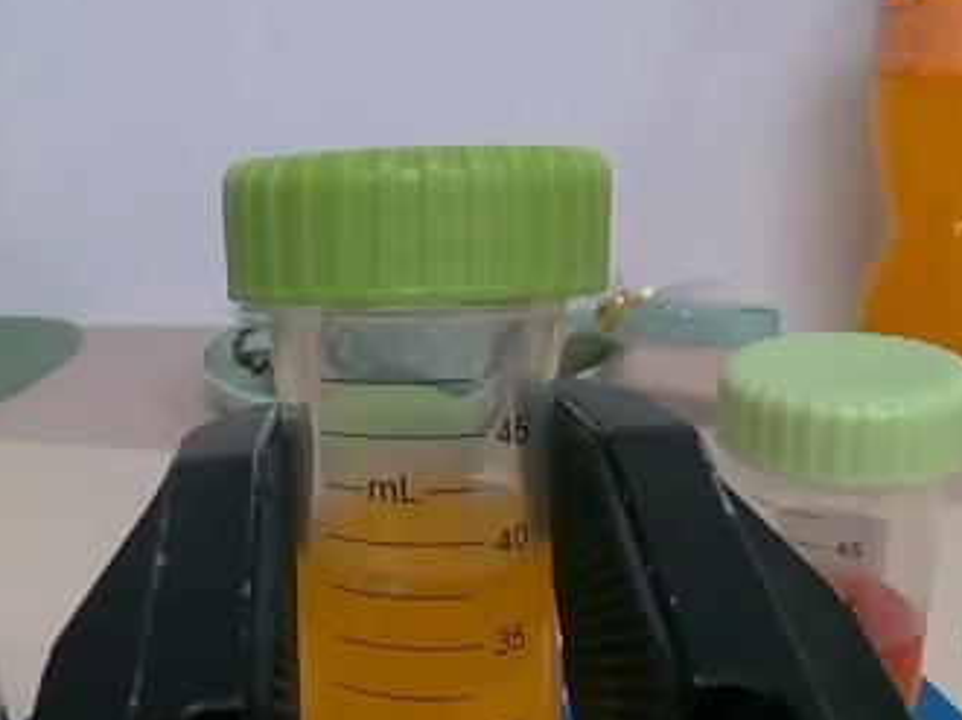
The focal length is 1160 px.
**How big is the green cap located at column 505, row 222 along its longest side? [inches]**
roughly 1.3 inches

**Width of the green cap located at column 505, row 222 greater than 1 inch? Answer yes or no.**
no

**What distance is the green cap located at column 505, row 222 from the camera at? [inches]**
roughly 3.7 inches

